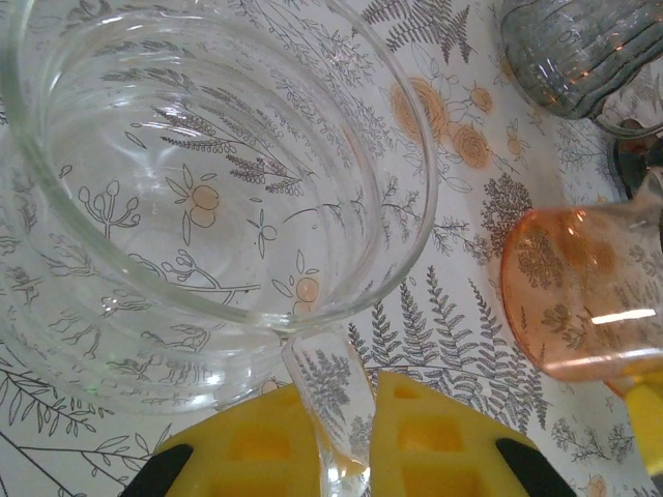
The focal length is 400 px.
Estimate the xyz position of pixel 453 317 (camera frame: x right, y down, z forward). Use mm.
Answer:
(63, 36, 214)

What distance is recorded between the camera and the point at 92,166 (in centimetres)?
14.4

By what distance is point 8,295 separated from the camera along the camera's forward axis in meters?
0.125

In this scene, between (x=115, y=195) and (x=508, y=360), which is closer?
(x=115, y=195)

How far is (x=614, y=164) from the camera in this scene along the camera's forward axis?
31.6cm

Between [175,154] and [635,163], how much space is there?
351mm

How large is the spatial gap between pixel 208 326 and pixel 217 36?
12.7cm

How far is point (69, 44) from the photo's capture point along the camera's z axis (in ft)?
0.477

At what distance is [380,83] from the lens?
22.1cm

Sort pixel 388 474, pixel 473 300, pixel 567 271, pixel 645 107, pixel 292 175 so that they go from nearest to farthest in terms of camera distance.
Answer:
pixel 388 474, pixel 292 175, pixel 473 300, pixel 567 271, pixel 645 107

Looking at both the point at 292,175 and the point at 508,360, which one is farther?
the point at 508,360

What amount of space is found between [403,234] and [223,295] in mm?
95

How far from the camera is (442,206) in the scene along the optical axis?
0.226 m

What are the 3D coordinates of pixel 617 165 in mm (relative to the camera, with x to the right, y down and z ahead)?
(223, -66, 315)

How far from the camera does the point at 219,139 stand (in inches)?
6.66

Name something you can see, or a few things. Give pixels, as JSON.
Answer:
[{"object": "clear glass cup", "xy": [219, 176]}]

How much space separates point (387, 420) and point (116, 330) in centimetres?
10.7

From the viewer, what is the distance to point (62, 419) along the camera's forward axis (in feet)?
0.413
